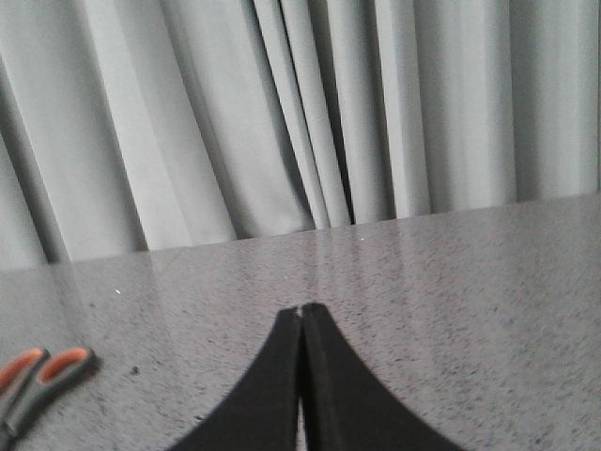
camera to the point at (199, 69) distance pls
(in cm) Round it. Answer in JSON. -> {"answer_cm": 63}
camera to the point at (419, 210) distance pls
(in cm) Round it. Answer in JSON. -> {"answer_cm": 63}
camera to the point at (365, 376) distance pls
(in cm) Round it. Answer in JSON. -> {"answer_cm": 8}
camera to the point at (300, 307) distance pls
(in cm) Round it. Answer in JSON. -> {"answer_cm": 39}
camera to the point at (232, 347) distance pls
(in cm) Round it. Answer in JSON. -> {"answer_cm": 37}
camera to the point at (487, 417) distance pls
(in cm) Round it. Answer in JSON. -> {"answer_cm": 25}
Camera-to-point at (554, 347) range? (in cm) Round it. Answer in JSON. -> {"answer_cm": 30}
